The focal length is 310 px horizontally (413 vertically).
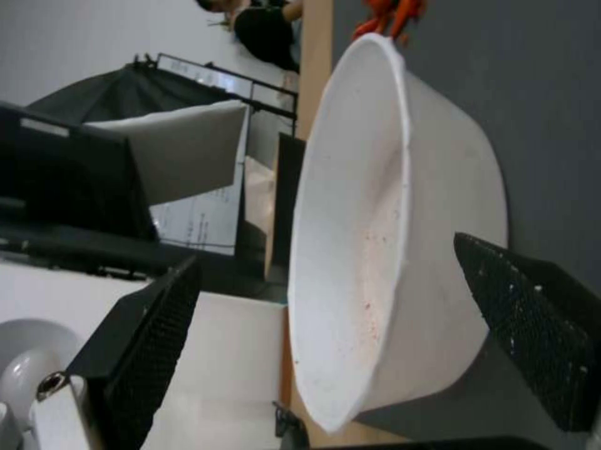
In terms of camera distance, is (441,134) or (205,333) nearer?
(441,134)

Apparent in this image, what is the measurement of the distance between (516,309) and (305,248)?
0.909 feet

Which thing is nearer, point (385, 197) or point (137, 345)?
point (137, 345)

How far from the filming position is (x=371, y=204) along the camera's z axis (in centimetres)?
35.3

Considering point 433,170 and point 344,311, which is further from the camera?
point 344,311

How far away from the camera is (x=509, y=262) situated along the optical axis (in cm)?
8.3

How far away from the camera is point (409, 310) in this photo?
0.174 m

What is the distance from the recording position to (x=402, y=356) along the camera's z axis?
18.2cm

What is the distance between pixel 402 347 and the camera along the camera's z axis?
179 millimetres

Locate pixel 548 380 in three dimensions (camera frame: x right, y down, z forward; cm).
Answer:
(5.9, 2.8, 7.1)

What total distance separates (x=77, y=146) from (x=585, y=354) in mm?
949

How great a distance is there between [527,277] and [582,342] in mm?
17

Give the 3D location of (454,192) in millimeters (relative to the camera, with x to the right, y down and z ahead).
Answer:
(97, -15, 191)

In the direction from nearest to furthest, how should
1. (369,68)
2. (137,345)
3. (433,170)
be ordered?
(137,345) → (433,170) → (369,68)

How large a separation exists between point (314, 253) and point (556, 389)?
288 millimetres

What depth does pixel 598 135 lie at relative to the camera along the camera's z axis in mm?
181

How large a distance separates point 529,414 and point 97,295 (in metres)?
0.782

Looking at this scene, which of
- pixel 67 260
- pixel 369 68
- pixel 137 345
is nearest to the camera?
pixel 137 345

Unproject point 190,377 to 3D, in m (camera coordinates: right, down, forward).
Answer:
(-0.257, 0.271, 0.709)

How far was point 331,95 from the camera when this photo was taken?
30.4 centimetres

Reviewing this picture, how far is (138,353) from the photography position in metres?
0.074

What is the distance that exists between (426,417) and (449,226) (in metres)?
0.175

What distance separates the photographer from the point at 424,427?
0.955 ft
